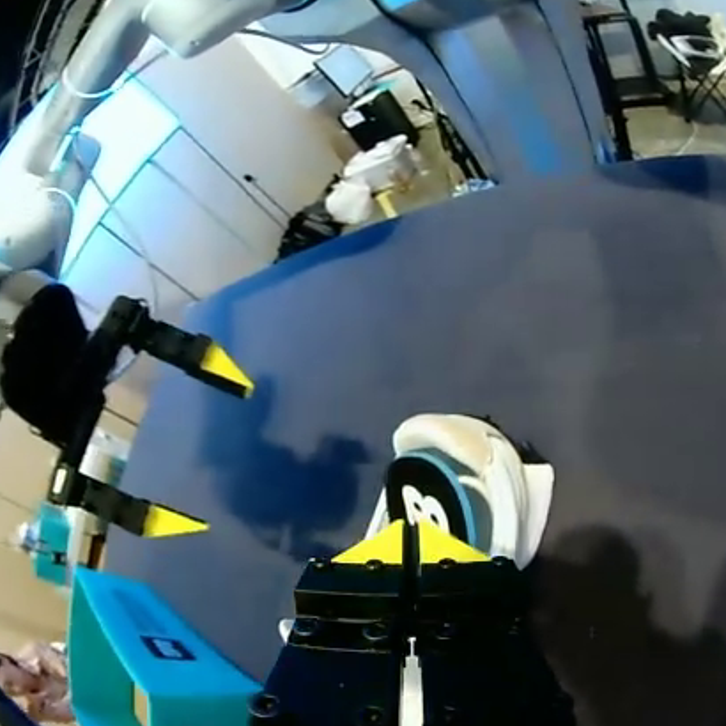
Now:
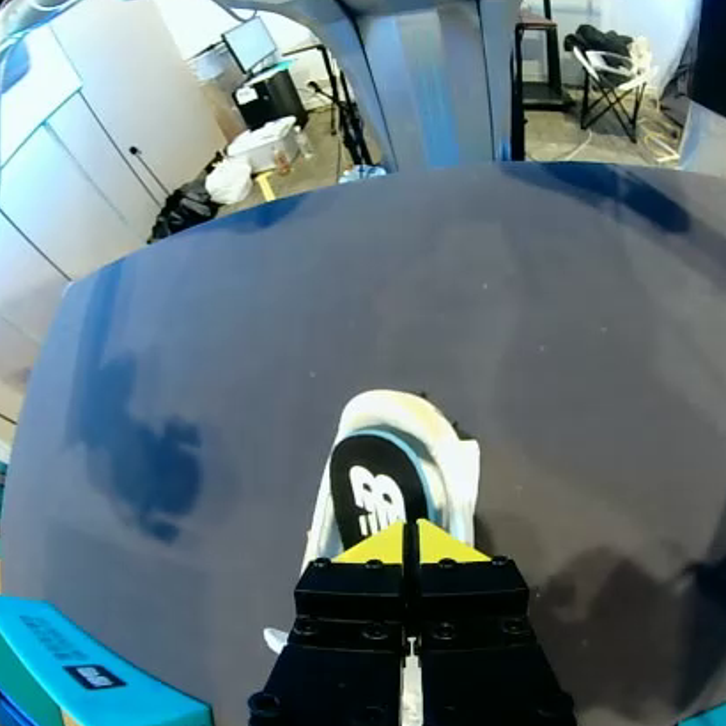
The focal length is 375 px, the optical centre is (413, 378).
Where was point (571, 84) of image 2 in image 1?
[666, 74]
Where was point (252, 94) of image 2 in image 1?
[358, 117]
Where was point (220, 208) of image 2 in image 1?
[343, 227]
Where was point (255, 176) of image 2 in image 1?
[375, 195]
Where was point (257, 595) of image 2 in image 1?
hidden
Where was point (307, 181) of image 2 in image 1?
[425, 197]
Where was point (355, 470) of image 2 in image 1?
[406, 489]
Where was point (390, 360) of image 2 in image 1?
[478, 376]
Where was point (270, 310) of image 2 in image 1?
[370, 329]
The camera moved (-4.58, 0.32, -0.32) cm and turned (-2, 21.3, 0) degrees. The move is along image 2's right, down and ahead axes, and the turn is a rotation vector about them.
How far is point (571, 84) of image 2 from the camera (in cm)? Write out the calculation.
Same point in image 1: (666, 74)
Lens distortion: too large to triangulate
Depth by eye ≈ 187.6 cm
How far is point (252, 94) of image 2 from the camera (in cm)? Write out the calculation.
Same point in image 1: (358, 117)
Lens distortion: too large to triangulate
Depth by eye ≈ 174.7 cm
